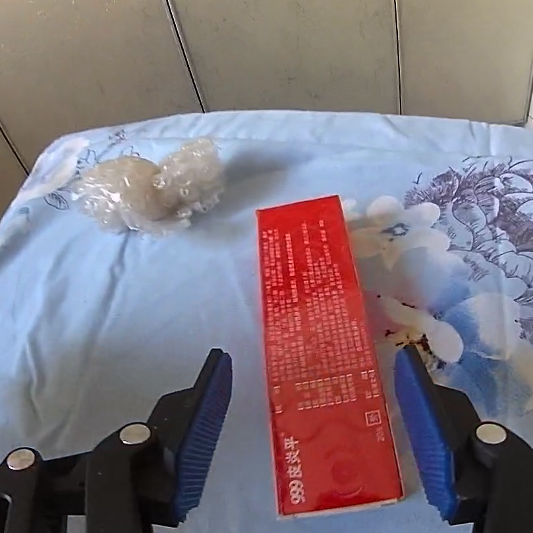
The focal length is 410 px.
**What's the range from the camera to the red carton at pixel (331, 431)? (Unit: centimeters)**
Seen from the camera, the red carton at pixel (331, 431) lies at a depth of 12.4cm.

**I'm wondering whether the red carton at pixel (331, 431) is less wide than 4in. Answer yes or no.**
yes

